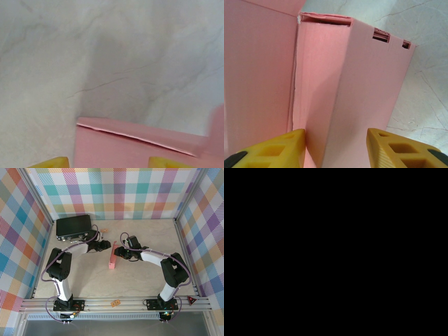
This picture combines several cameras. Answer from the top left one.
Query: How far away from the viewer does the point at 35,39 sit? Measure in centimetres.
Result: 14.7 centimetres
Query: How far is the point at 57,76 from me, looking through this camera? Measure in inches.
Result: 6.2 inches
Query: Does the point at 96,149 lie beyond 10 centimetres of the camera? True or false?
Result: true
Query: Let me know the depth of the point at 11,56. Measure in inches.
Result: 5.3 inches
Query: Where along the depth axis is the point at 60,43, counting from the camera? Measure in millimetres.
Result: 160 millimetres
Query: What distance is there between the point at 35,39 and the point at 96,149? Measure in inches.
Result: 3.6 inches
